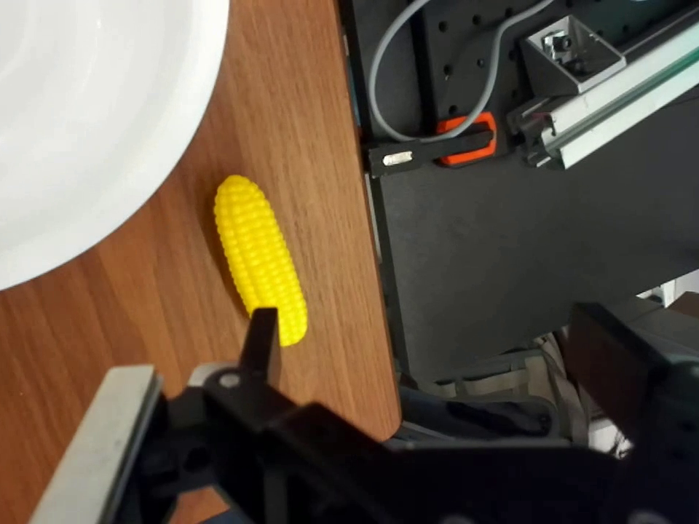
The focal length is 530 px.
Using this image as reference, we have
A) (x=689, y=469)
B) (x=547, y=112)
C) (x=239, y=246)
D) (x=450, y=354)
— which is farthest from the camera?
(x=450, y=354)

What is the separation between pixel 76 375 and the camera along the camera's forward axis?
25.2 cm

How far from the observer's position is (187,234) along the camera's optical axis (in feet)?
0.85

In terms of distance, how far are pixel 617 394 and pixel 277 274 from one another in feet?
0.54

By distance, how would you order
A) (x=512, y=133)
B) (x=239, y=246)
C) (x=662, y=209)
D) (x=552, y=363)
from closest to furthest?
(x=239, y=246), (x=512, y=133), (x=662, y=209), (x=552, y=363)

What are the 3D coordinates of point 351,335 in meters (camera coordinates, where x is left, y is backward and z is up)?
(-0.001, -0.308, -0.042)

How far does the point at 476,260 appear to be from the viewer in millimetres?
394

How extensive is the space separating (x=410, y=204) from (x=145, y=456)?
0.933 feet

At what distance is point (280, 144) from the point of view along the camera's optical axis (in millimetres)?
268

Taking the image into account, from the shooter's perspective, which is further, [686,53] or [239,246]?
[686,53]

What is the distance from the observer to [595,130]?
1.135 ft

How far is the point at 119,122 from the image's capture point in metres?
0.19

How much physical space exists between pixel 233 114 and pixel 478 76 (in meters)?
0.17

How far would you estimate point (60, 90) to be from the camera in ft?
0.70

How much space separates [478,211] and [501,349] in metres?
0.12

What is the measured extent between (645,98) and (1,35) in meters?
0.36

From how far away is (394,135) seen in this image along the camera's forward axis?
31.9cm

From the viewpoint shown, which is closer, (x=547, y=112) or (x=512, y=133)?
(x=547, y=112)

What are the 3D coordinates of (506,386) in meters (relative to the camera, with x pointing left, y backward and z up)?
(-0.248, -0.854, -0.198)

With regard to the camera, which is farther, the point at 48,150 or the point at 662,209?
the point at 662,209

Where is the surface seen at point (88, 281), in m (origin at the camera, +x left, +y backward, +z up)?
(0.121, -0.245, -0.009)

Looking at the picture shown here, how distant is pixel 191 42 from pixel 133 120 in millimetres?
34

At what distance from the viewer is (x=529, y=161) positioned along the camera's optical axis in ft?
1.20
